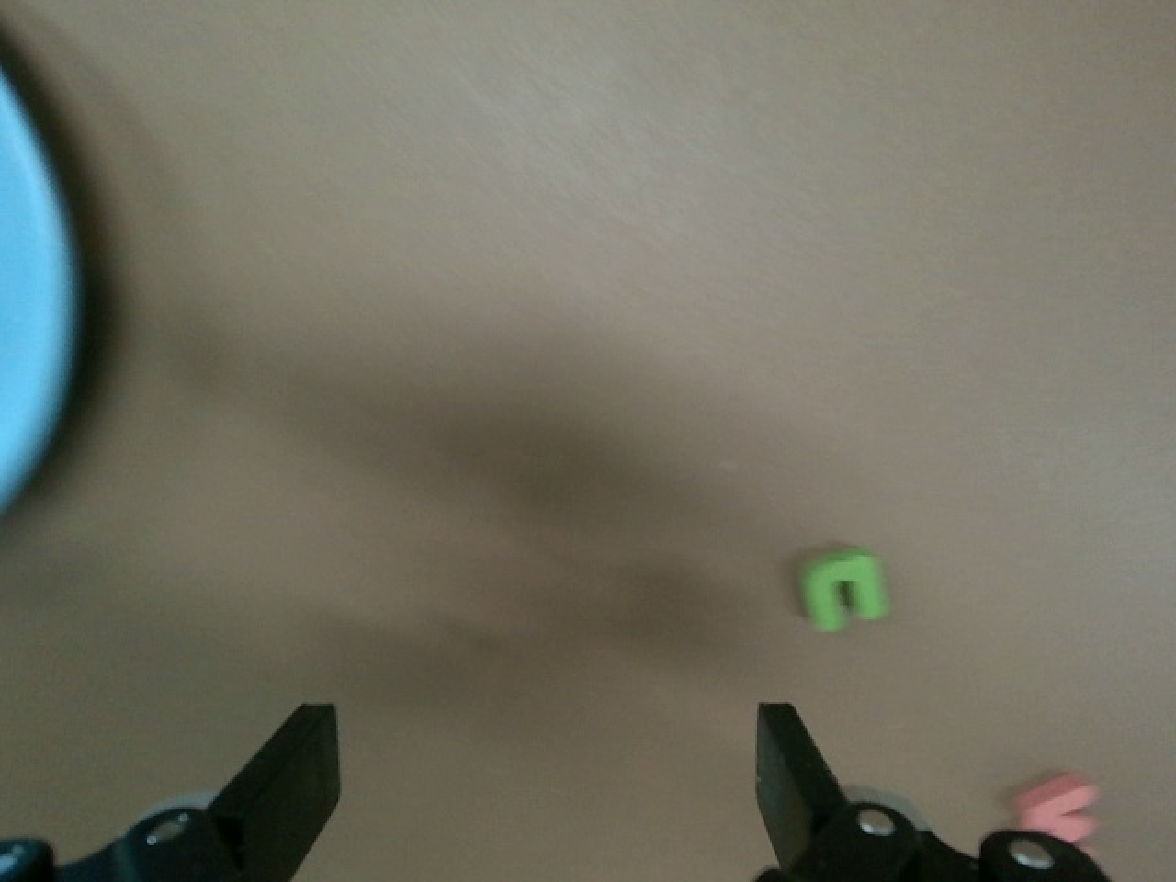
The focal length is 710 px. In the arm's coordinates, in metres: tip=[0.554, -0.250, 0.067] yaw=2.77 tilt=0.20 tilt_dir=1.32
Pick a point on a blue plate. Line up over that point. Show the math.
Blue plate: pixel (39, 265)
Going straight down, the gripper lands at: (556, 573)
Gap right in the image: about -0.134 m
Gap up in the image: about 0.102 m
Image right, in the arm's axes = (cos(yaw), sin(yaw)) = (cos(2.77), sin(2.77)) = (-0.932, 0.363)
Image up, in the arm's axes = (-sin(yaw), cos(yaw)) = (-0.363, -0.932)
Move = gap right * image right + gap up * image up = -0.134 * (-0.932, 0.363) + 0.102 * (-0.363, -0.932) = (0.088, -0.144) m
New position = tip + move = (0.554, -0.250) + (0.088, -0.144) = (0.642, -0.394) m
Distance to move = sqrt(0.088^2 + (-0.144)^2) = 0.169 m
Already lined up (within 0.02 m)? 0.169 >= 0.02, so no
